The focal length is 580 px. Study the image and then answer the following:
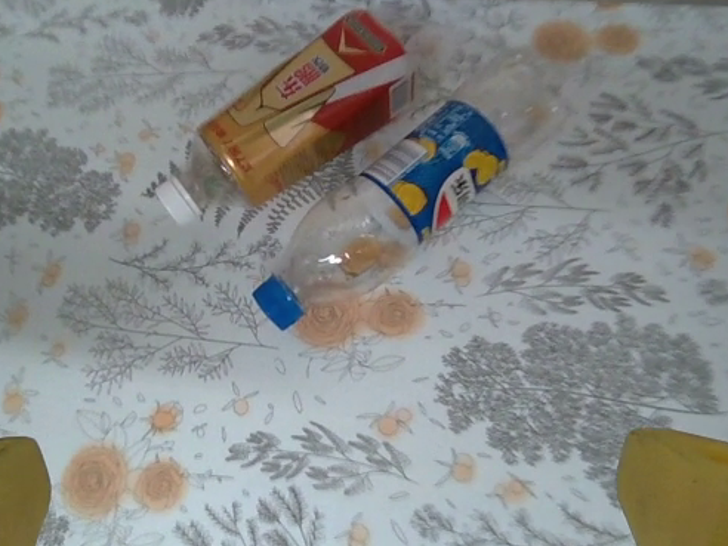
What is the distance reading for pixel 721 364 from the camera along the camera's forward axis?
347 mm

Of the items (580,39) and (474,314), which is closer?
(474,314)

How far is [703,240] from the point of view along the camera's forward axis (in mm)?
373

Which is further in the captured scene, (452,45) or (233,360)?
(452,45)

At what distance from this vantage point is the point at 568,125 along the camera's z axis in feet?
1.332

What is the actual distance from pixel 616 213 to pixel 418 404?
0.178 m

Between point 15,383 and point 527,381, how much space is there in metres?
0.325

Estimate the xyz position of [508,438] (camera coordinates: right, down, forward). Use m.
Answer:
(0.082, 0.094, 0.340)

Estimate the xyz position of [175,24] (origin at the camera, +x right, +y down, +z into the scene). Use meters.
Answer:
(-0.157, -0.207, 0.460)

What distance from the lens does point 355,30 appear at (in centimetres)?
36.4

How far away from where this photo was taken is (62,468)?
0.348m

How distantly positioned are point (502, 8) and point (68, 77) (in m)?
0.353

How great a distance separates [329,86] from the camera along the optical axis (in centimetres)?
35.1

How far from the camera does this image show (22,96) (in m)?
0.446

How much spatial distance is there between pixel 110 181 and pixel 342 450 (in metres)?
0.255

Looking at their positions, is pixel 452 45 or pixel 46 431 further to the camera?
pixel 452 45

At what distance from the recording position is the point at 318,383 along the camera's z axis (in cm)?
35.6

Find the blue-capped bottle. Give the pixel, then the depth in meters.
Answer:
(395,203), 0.329 meters
